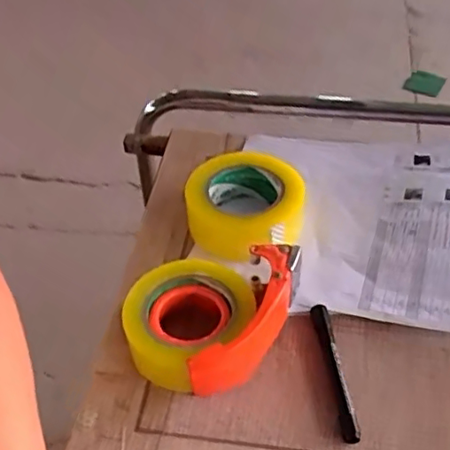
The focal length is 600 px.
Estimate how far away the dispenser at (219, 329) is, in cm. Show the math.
Edge pixels: (120, 314), (288, 314)
Physical size across the view ≈ 15.6 cm
Apparent size = 288 - 120 = 168 px
Distance = focal length · physical size / apparent size = 600 · 15.6 / 168 = 55.7 cm
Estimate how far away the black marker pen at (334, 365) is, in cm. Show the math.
Edge pixels: (317, 304), (353, 444)
Physical size across the view ≈ 12.8 cm
Apparent size = √((353 - 317)² + (444 - 304)²) = 145 px
Distance = focal length · physical size / apparent size = 600 · 12.8 / 145 = 53.0 cm
